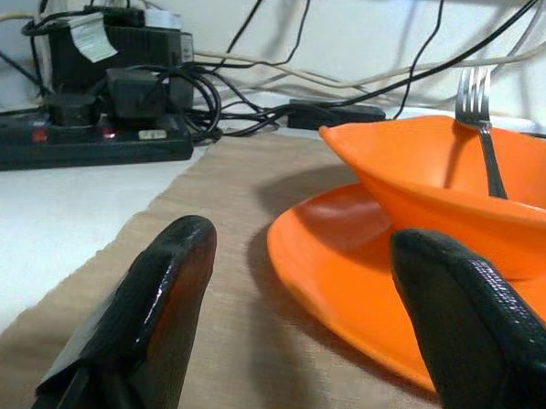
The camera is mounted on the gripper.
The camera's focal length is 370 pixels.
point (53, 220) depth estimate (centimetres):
23.9
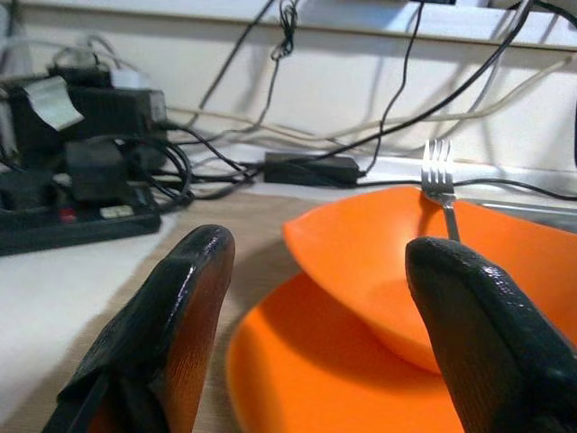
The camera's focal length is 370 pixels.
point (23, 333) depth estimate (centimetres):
21.8
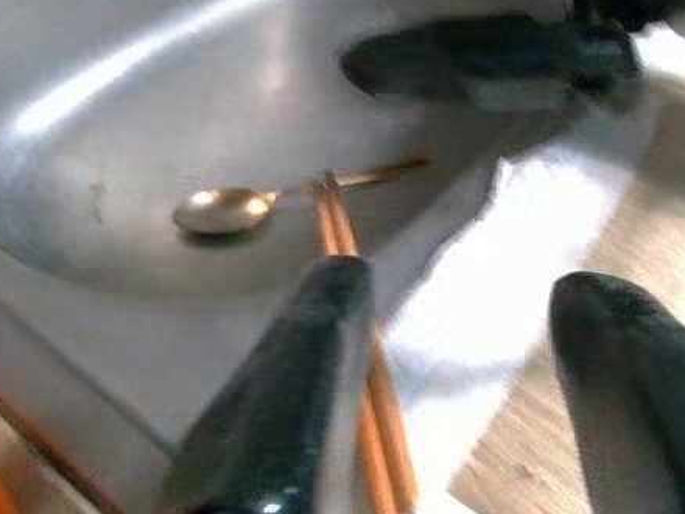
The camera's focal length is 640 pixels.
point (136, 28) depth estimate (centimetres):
53.8
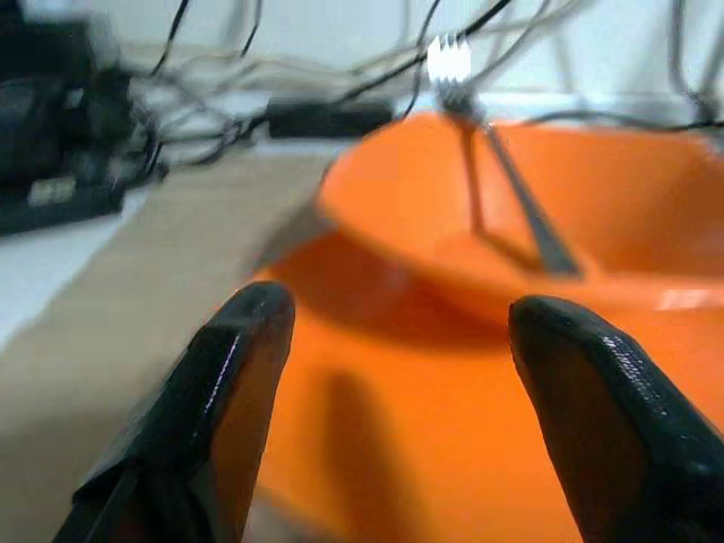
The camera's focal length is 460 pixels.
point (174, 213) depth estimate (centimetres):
32.5
